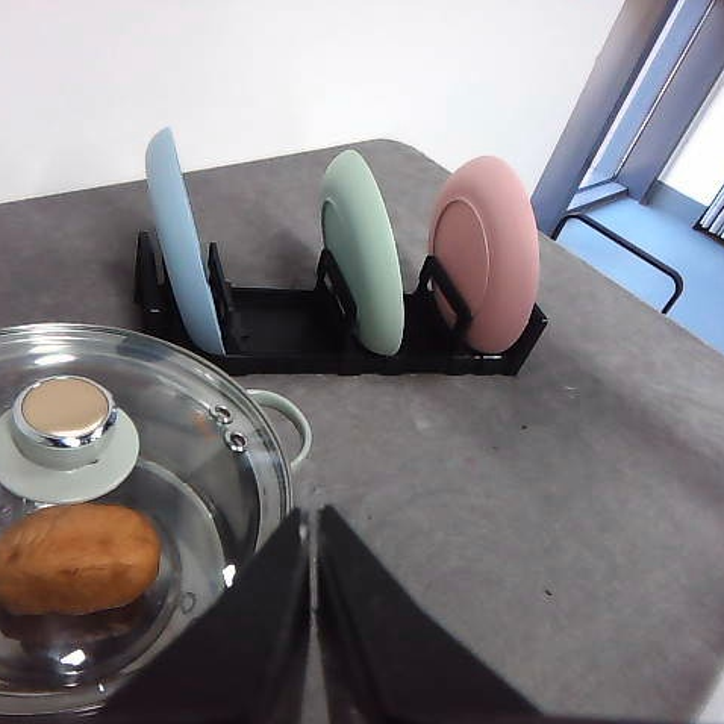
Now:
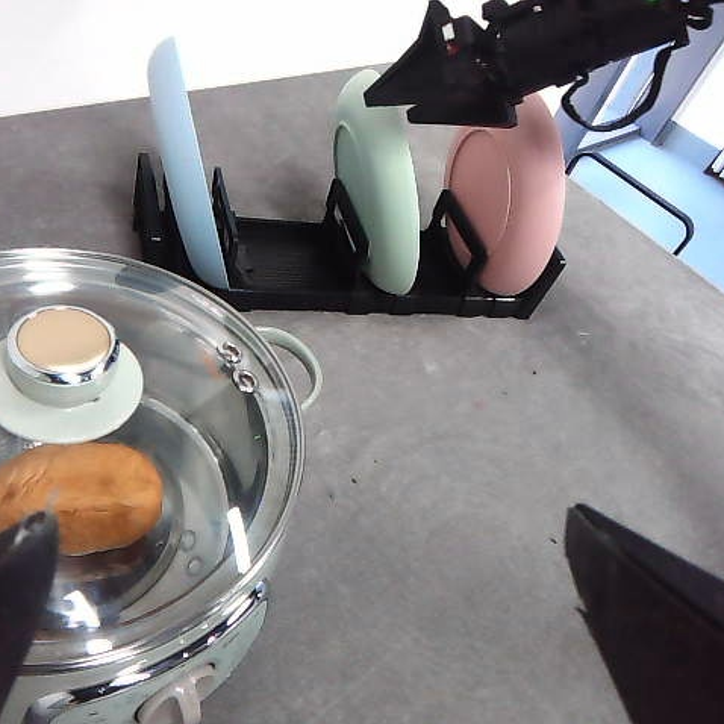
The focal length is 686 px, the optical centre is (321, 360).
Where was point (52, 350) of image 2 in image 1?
[54, 417]
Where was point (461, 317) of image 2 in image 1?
[450, 375]
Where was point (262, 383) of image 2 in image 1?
[253, 443]
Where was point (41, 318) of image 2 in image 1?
[44, 388]
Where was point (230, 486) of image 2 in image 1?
[227, 547]
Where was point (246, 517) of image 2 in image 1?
[238, 572]
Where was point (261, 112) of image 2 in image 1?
[255, 189]
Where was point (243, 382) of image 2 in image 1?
[234, 442]
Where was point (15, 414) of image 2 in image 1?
[20, 477]
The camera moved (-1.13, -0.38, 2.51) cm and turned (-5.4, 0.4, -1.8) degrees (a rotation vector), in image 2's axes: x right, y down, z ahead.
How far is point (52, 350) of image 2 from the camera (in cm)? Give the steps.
Same point in image 1: (54, 417)
Lens distortion: small
Without the rotation = (54, 417) rotated by (5.4, -0.4, 1.8) degrees = (49, 344)
Disparity in y = 344 - 350 = -6 px, too small to triangulate
Depth by eye ≈ 29.8 cm
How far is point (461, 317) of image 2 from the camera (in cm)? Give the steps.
Same point in image 1: (450, 375)
Lens distortion: small
Without the rotation = (450, 375) rotated by (5.4, -0.4, 1.8) degrees = (446, 314)
Disparity in x = 446 - 461 = -15 px
Pixels from centre = 446 - 321 = 125 px
Depth = (focal length × move right - pixels from centre × move ahead) / disparity = (686 × (-1.13) - 125 × 2.51) / (-15) = (-775.18 - 313.75) / (-15) = -1088.93 / (-15) = 72.6 cm
